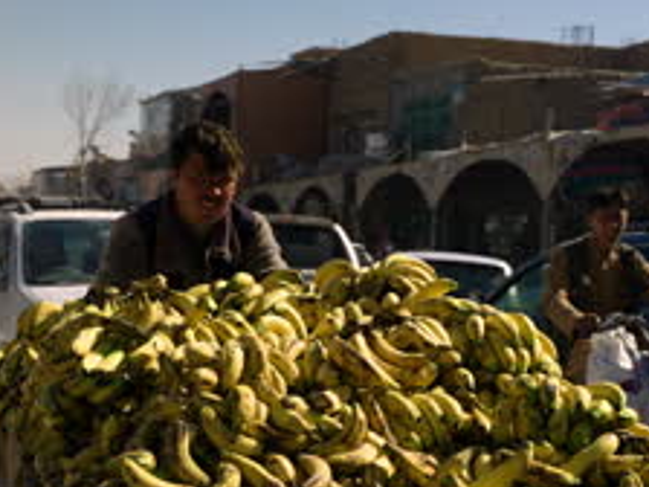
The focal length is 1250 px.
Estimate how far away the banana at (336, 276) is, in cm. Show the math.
Opposite edges: (313, 276), (358, 275)
Actual span: about 13.4 cm
Span in pixels = sqrt((358 - 313)^2 + (276 - 275)^2) = 45 px
Distance = focal length * actual span / span in pixels = 1250 * 13.4 / 45 = 372.2 cm
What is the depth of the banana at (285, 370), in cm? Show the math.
Opposite edges: (291, 350), (291, 388)
Actual span: about 8.8 cm
Span in pixels = 388 - 350 = 38 px
Distance = focal length * actual span / span in pixels = 1250 * 8.8 / 38 = 289.5 cm
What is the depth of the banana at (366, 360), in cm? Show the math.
Opposite edges: (333, 338), (399, 386)
Actual span: about 19.3 cm
Span in pixels = sqrt((399 - 333)^2 + (386 - 338)^2) = 82 px
Distance = focal length * actual span / span in pixels = 1250 * 19.3 / 82 = 294.2 cm
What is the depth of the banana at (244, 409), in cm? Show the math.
Opposite edges: (245, 384), (245, 433)
Actual span: about 10.4 cm
Span in pixels = 433 - 384 = 49 px
Distance = focal length * actual span / span in pixels = 1250 * 10.4 / 49 = 265.3 cm
